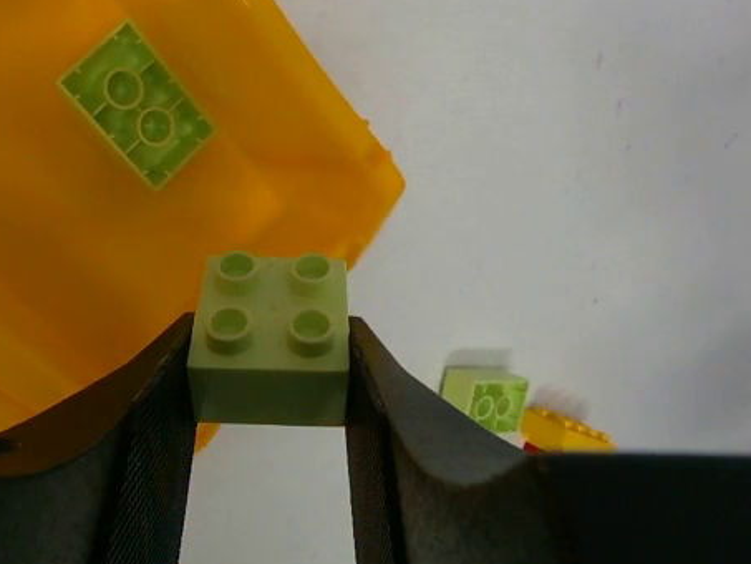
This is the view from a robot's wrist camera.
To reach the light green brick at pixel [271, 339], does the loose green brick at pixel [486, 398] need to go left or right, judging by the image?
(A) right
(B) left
(B) left
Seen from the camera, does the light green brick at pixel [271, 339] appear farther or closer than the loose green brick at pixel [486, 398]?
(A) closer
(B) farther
(A) closer
